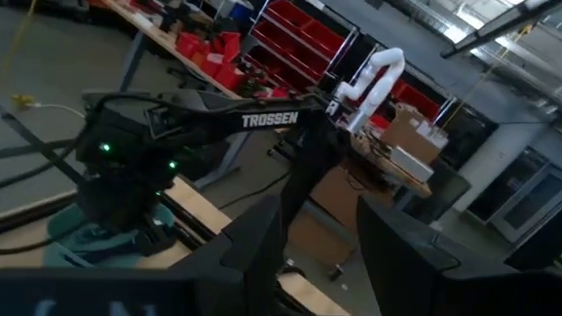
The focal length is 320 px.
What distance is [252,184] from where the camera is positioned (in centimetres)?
298.4

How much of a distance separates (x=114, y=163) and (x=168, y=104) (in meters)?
0.10

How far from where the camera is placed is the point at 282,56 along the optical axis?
14.174 feet

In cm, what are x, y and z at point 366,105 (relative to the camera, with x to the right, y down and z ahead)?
(58.3, -35.4, 211.9)

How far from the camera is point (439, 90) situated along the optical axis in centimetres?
451.8

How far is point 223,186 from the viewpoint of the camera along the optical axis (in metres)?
2.69

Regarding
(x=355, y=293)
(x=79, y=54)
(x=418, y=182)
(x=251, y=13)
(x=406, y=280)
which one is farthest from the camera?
(x=251, y=13)

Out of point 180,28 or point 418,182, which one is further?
point 180,28

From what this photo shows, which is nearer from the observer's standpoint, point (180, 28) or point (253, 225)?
point (253, 225)

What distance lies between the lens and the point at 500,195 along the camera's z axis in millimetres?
4962

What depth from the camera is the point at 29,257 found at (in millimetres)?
522

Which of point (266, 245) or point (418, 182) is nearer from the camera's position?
point (266, 245)

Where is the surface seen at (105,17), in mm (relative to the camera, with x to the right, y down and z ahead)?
(-2279, -1832, 4134)

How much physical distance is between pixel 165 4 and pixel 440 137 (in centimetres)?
241.2

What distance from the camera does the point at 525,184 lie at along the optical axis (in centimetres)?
481.7

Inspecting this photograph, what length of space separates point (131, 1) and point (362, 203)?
116.64 inches

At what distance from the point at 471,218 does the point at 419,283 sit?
6.20 metres

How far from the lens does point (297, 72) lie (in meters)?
4.35

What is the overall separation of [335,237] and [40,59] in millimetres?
2846

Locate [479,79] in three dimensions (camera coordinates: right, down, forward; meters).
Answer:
(3.044, -1.201, 4.675)

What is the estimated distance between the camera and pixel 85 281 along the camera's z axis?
36mm

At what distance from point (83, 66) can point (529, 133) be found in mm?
5941

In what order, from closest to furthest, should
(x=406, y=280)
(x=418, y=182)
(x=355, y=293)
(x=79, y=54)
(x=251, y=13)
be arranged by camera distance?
(x=406, y=280) < (x=418, y=182) < (x=355, y=293) < (x=79, y=54) < (x=251, y=13)
